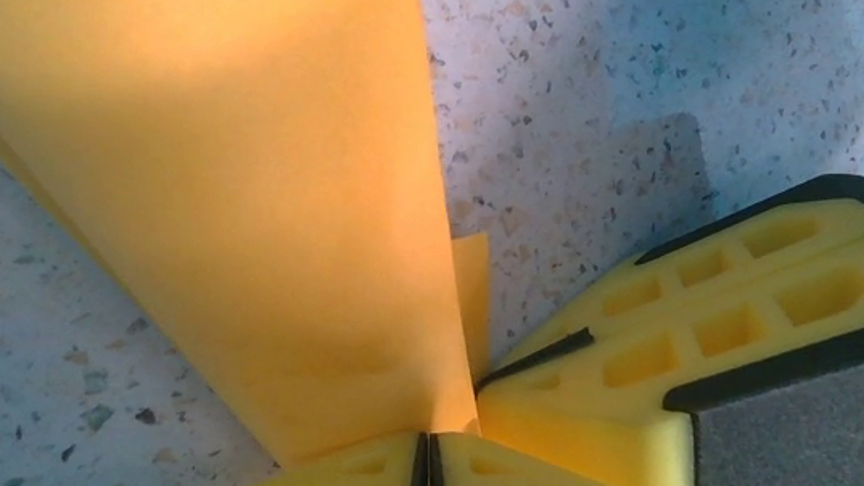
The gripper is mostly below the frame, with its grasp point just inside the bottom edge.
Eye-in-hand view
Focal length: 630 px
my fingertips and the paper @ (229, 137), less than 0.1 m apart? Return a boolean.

true

